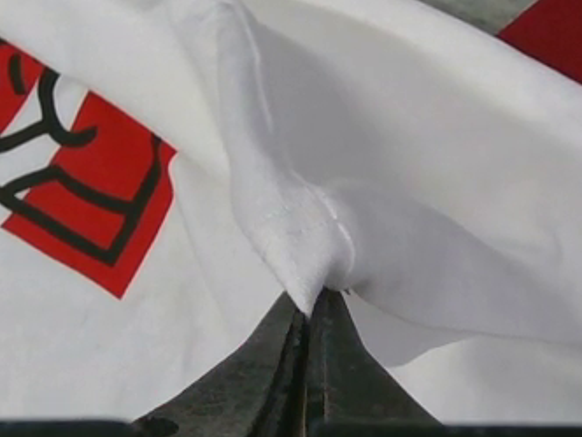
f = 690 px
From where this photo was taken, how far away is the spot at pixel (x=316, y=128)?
25.7 cm
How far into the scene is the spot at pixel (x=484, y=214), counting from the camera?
24.4 cm
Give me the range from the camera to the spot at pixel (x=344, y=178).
25.4 cm
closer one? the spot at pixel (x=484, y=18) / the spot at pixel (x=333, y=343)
the spot at pixel (x=333, y=343)
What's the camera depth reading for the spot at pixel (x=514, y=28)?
24.9 cm
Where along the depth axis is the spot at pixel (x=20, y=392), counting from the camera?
31.9 cm
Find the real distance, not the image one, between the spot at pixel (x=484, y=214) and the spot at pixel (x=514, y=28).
7.0 cm
